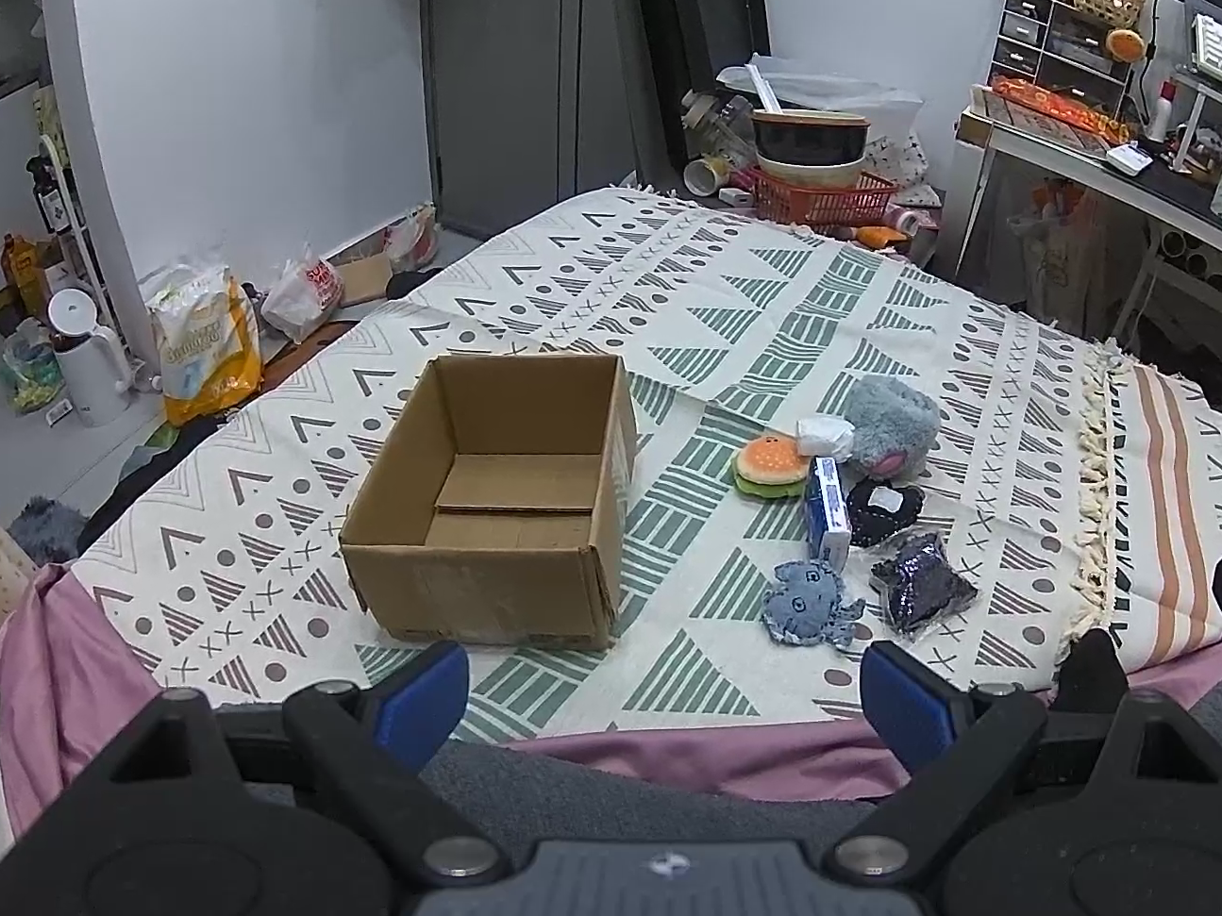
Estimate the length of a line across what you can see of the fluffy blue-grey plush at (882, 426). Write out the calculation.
Physical span ~ 7.5 cm
Endpoints: (845, 403), (928, 454)
Span in the image = sqrt((928 - 845)**2 + (454 - 403)**2) = 97 px
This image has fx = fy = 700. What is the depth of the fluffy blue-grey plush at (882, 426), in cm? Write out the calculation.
Depth = focal length * physical span / span in the image = 700 * 7.5 / 97 = 54.1 cm
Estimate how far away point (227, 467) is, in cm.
53.4
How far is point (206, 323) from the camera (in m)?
1.13
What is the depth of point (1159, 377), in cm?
69.4
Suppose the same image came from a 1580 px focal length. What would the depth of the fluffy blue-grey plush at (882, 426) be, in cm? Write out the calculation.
Depth = focal length * physical span / span in the image = 1580 * 7.5 / 97 = 122.2 cm
